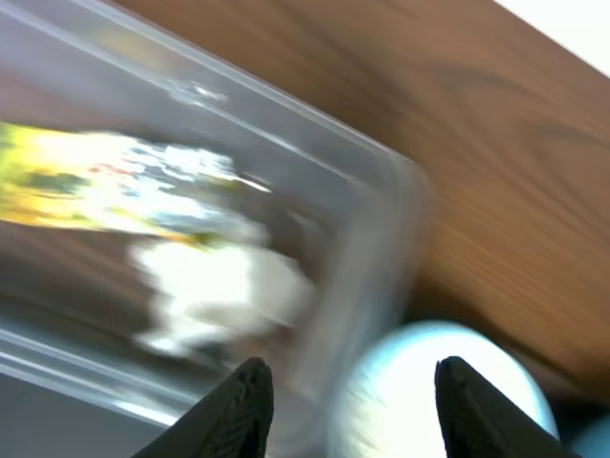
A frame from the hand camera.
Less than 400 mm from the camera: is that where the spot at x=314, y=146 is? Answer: yep
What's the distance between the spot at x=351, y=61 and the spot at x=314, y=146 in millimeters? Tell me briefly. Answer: approx 75 mm
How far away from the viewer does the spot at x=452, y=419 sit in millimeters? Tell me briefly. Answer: Close to 79 mm.
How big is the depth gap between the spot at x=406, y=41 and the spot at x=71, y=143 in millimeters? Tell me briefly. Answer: Around 64 mm, I think.
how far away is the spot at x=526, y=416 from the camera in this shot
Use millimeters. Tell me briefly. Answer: Estimated at 61 mm.
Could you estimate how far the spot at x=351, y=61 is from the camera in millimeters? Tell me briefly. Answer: 305 mm, roughly.
